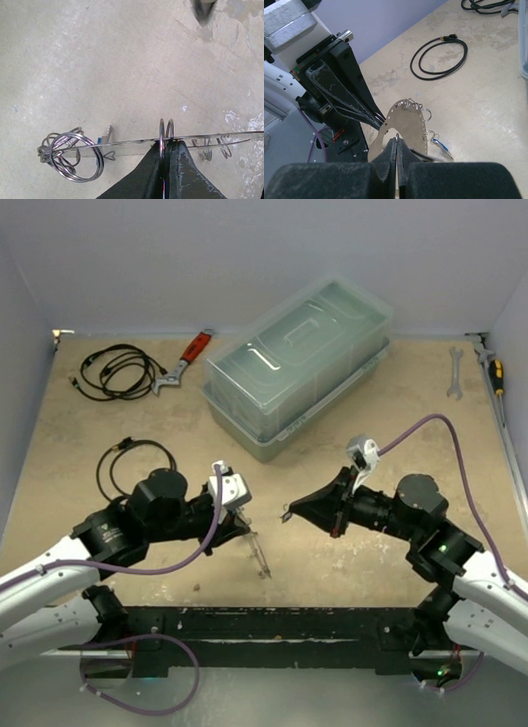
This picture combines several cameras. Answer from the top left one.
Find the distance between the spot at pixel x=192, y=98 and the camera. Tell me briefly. Roughly 31.2 cm.
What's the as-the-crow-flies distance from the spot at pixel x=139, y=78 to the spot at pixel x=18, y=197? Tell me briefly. Around 14.6 cm.
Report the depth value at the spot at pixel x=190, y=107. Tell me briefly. 31.0 cm or so.
